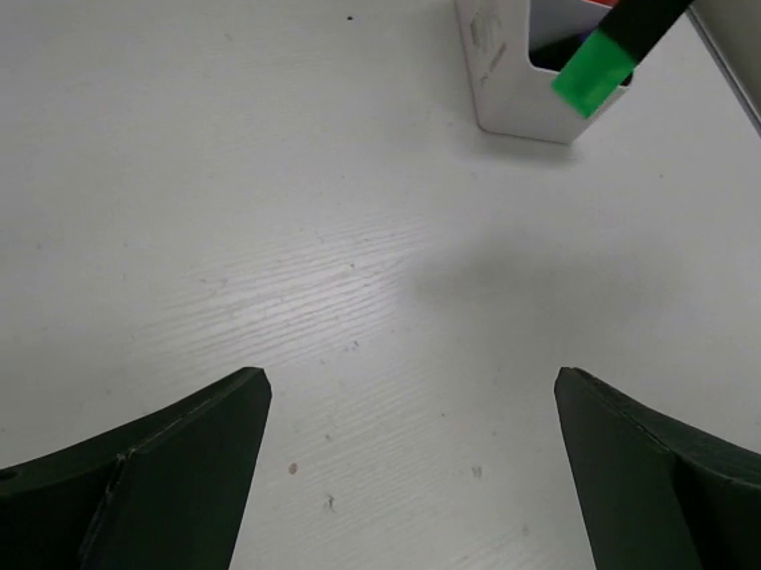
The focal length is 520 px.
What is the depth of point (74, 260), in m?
0.27
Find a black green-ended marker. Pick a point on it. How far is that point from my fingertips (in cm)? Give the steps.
Where the fingertips would meet: pixel (410, 378), depth ≈ 14.9 cm
Black green-ended marker: pixel (628, 34), depth ≈ 23.4 cm
Forward = object depth - fingertip depth = 23.4 - 14.9 = 8.5 cm
Right of the fingertips ≈ 9.5 cm
Down from the fingertips ≈ -14.6 cm
Total distance = sqrt(forward^2 + right^2 + down^2) = sqrt(8.5^2 + 9.5^2 + (-14.6)^2) = 19.4 cm
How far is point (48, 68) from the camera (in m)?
0.30
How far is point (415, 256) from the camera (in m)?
0.35
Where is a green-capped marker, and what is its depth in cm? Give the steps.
Location: (601, 66)
Edge pixels: (574, 56), (612, 91)
Apparent size = sqrt((612 - 574)^2 + (91 - 56)^2) = 52 px
Physical size ≈ 2.4 cm
Distance = focal length * physical size / apparent size = 520 * 2.4 / 52 = 24.0 cm
